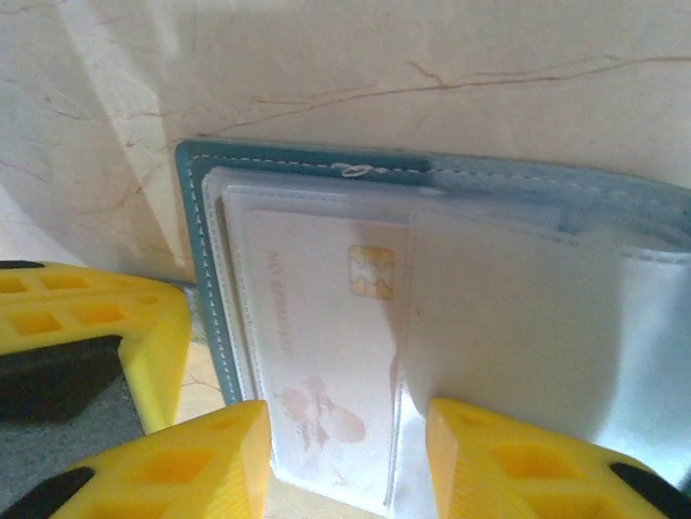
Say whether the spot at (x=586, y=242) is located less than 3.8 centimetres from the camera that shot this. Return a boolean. false
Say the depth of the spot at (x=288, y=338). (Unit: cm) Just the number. 9.8
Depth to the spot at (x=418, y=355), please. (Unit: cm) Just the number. 8.7
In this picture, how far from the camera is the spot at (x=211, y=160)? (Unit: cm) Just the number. 9.4
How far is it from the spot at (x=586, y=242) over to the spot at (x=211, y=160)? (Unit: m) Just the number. 0.075
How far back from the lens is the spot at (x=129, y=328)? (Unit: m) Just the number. 0.092
